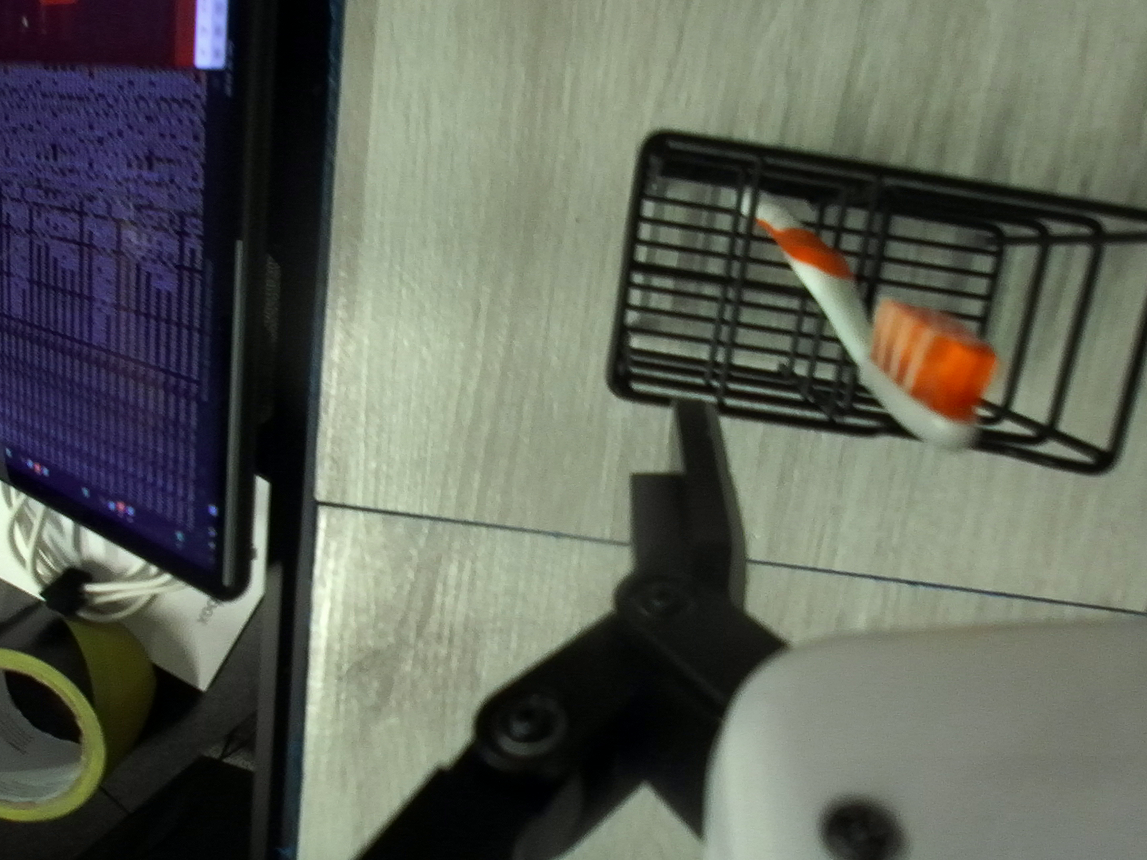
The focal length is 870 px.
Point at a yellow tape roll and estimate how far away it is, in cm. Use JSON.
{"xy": [20, 769], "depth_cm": 46.5}
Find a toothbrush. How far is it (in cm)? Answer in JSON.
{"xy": [923, 359], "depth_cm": 14.0}
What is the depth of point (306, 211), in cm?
29.0
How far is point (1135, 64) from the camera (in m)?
0.278
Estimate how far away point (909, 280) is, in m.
0.292
